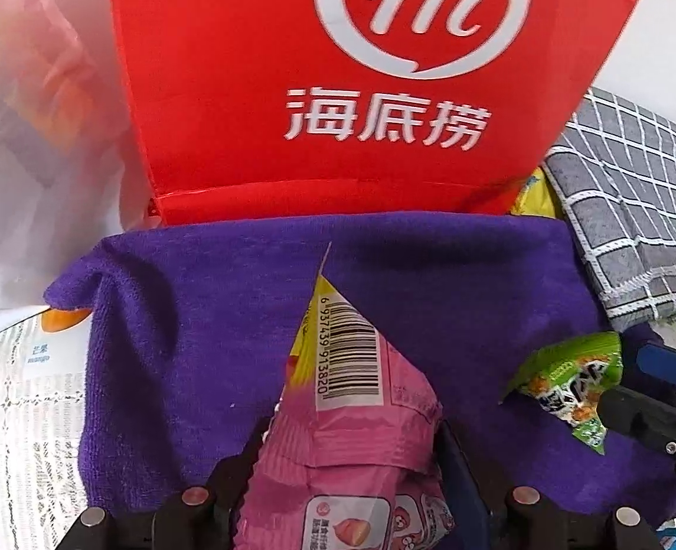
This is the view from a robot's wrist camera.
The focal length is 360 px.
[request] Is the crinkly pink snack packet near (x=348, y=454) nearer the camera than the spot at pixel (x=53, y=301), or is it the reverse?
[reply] The crinkly pink snack packet near (x=348, y=454) is closer.
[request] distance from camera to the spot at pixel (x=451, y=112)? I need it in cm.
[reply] About 15.5 cm from the camera.
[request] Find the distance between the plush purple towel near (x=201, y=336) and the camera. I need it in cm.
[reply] Close to 16.8 cm.
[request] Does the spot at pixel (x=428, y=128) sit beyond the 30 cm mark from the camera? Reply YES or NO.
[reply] NO.
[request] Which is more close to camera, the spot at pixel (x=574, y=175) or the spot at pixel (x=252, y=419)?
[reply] I'd say the spot at pixel (x=252, y=419).
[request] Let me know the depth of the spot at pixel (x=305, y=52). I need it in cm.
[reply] 12.0 cm, roughly.
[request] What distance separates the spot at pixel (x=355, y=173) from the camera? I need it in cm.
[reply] I'd say 18.0 cm.
